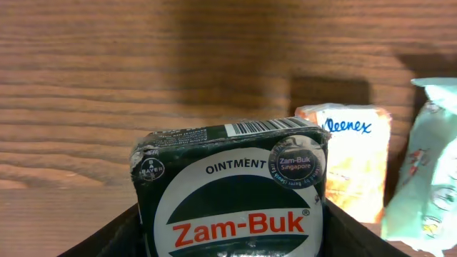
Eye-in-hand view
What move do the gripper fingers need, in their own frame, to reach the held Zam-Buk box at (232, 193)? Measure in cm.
right by 0.2, up by 2.5, back by 1.7

